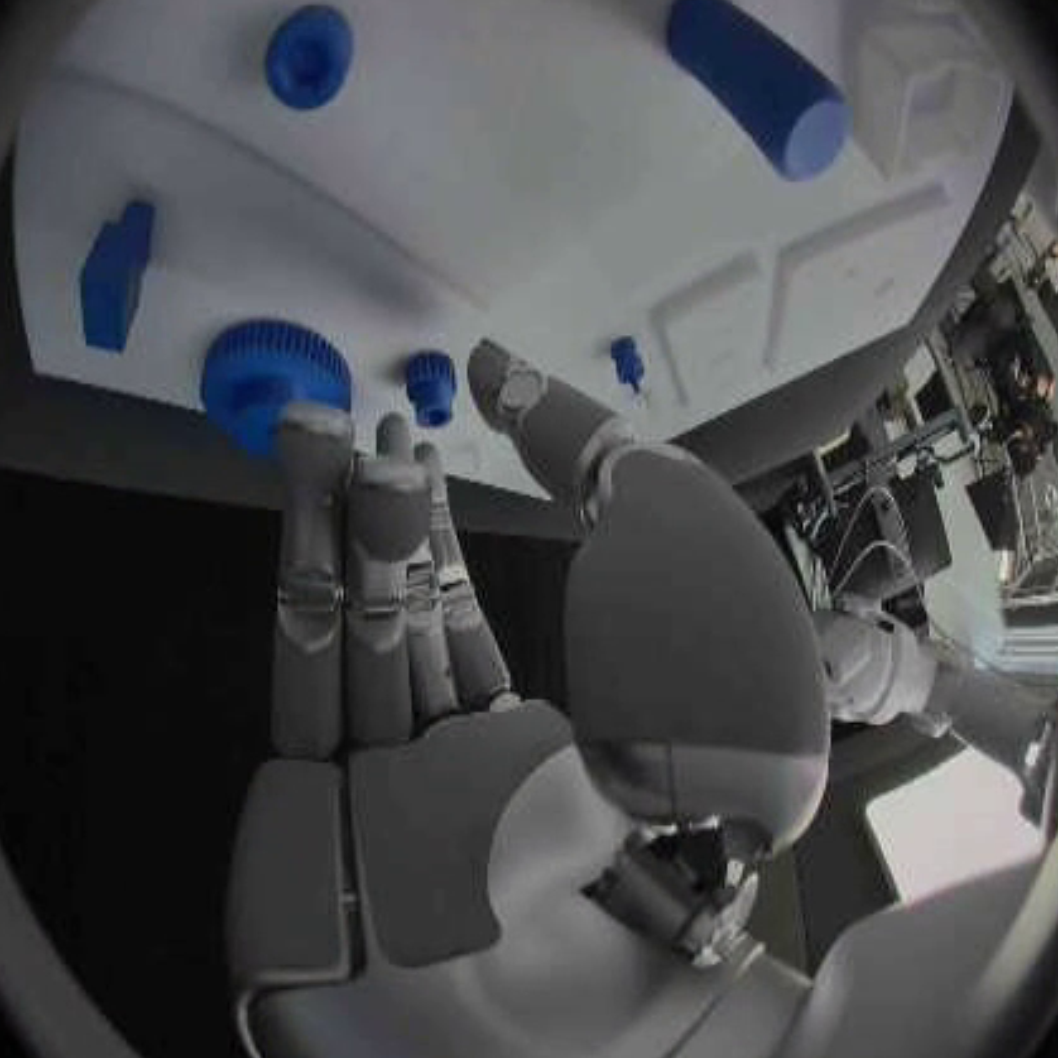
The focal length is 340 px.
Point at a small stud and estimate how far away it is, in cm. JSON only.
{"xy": [430, 382], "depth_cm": 12.6}
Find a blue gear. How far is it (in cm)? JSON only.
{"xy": [276, 372], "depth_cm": 9.9}
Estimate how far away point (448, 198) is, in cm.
7.0
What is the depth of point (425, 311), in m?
0.11
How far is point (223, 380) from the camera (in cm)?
9.2
